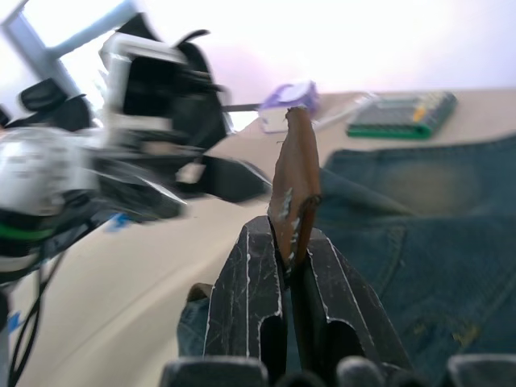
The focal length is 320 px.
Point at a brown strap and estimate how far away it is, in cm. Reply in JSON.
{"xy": [296, 189], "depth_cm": 6.7}
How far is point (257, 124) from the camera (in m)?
0.769
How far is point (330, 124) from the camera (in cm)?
62.6
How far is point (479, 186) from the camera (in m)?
0.337
